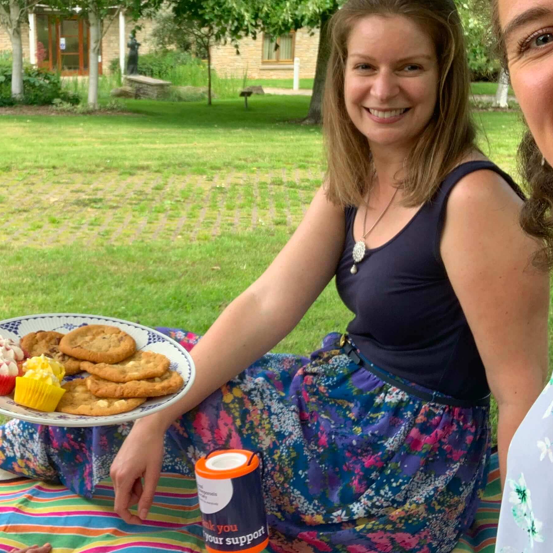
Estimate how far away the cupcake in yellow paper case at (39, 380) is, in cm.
153.8
